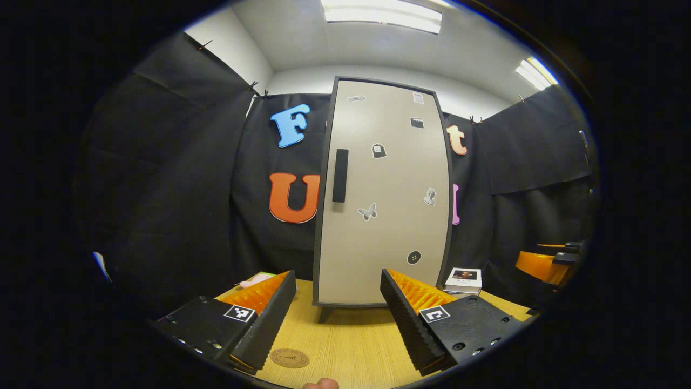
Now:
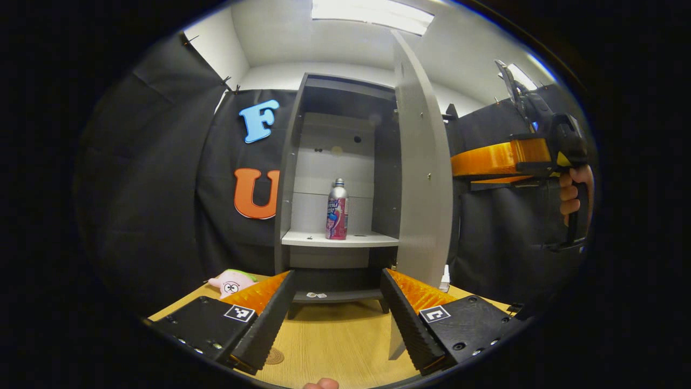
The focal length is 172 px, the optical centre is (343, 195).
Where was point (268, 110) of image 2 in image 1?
[299, 114]
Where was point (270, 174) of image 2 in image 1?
[305, 178]
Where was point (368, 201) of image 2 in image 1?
hidden
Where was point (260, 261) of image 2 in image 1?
[297, 265]
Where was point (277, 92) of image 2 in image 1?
[306, 96]
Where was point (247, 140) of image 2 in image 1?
[281, 145]
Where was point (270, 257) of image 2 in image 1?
[308, 261]
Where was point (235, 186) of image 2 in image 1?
[270, 190]
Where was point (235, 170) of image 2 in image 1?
[270, 174]
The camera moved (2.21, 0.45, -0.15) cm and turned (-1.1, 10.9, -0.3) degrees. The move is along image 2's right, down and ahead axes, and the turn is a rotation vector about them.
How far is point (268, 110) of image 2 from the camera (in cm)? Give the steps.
In image 1: (299, 114)
Lens distortion: too large to triangulate
Depth by eye ~ 92.3 cm
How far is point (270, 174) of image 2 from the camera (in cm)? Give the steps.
In image 1: (305, 178)
Lens distortion: small
Without the rotation = (305, 178) rotated by (1.1, -10.9, 0.3) degrees = (269, 173)
Disparity in x = 269 - 270 = -1 px, too small to triangulate
Depth by eye ~ 86.2 cm
